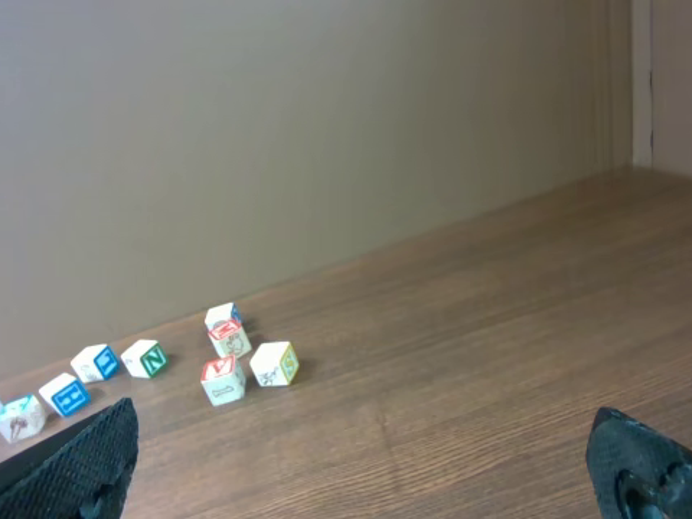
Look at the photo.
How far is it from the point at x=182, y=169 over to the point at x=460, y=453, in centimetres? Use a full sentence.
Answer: distance from the point at x=182, y=169 to the point at x=460, y=453 is roughly 44.4 cm
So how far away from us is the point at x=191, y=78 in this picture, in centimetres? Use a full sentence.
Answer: The point at x=191, y=78 lies at roughly 53.1 cm from the camera.
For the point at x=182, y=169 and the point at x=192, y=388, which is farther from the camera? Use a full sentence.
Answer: Checking the point at x=182, y=169 against the point at x=192, y=388, the farther from the camera turns out to be the point at x=182, y=169.
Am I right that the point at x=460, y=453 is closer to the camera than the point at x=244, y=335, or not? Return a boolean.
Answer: true
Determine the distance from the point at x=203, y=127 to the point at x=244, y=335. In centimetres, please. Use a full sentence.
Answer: distance from the point at x=203, y=127 to the point at x=244, y=335 is roughly 24.7 cm
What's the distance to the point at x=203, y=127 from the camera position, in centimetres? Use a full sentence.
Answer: The point at x=203, y=127 lies at roughly 55.4 cm from the camera.
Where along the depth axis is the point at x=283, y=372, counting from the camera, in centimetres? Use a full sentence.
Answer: The distance between the lens and the point at x=283, y=372 is 43.1 cm.
